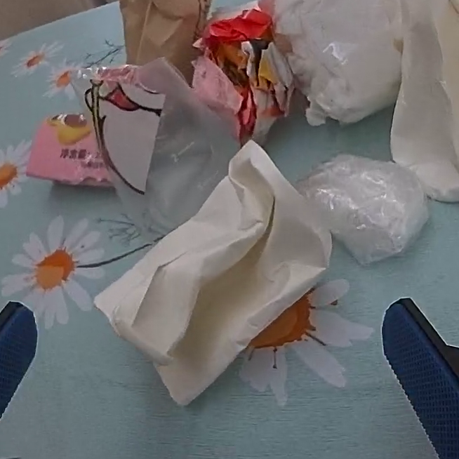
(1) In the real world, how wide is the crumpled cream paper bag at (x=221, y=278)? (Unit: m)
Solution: around 0.063 m
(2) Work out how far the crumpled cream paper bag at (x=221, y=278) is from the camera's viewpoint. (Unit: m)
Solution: around 0.127 m
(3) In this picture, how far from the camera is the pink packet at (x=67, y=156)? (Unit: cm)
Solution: around 21.2 cm
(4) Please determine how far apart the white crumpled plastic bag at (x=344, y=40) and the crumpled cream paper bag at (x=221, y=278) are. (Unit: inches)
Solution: around 4.1 in
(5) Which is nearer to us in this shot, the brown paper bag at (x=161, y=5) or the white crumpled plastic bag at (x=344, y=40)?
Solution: the white crumpled plastic bag
